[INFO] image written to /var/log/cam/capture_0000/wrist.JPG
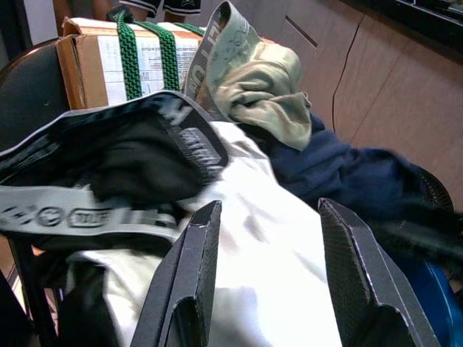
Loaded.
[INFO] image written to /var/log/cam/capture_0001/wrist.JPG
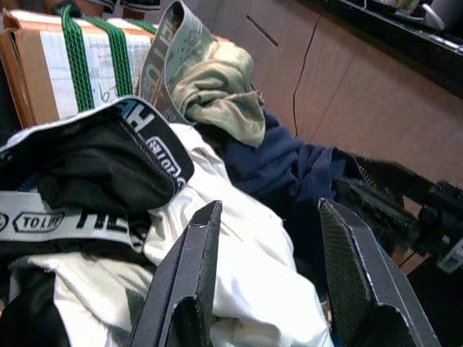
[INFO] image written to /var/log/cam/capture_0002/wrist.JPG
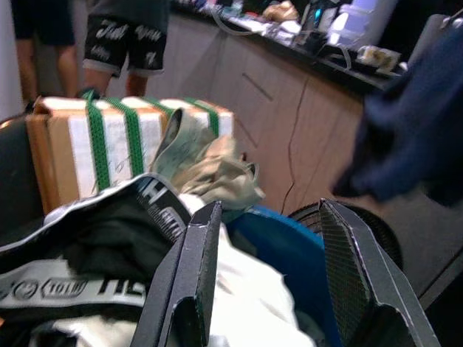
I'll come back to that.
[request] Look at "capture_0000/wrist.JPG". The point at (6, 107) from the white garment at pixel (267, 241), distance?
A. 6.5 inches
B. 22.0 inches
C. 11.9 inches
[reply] C. 11.9 inches
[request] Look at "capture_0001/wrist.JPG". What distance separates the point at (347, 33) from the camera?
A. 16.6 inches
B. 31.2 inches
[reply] B. 31.2 inches
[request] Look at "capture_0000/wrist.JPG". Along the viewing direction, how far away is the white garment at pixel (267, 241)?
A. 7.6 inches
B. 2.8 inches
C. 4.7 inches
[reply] A. 7.6 inches
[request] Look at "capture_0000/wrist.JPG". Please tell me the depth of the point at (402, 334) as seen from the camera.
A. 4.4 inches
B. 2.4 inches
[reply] B. 2.4 inches
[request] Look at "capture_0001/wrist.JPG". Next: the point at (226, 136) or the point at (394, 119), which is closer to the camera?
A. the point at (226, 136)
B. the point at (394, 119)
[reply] A. the point at (226, 136)
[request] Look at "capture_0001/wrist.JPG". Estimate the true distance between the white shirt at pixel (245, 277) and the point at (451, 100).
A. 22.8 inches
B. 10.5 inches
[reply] A. 22.8 inches
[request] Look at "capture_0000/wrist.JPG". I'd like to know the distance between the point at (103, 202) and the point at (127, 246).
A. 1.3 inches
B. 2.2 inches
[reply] A. 1.3 inches
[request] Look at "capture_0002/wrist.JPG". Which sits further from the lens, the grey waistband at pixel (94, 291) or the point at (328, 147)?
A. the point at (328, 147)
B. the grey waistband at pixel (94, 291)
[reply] A. the point at (328, 147)
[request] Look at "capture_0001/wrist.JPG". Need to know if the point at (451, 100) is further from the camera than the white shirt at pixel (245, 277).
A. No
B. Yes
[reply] B. Yes
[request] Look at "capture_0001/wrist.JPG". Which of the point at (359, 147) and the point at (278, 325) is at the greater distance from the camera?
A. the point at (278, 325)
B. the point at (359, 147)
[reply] B. the point at (359, 147)
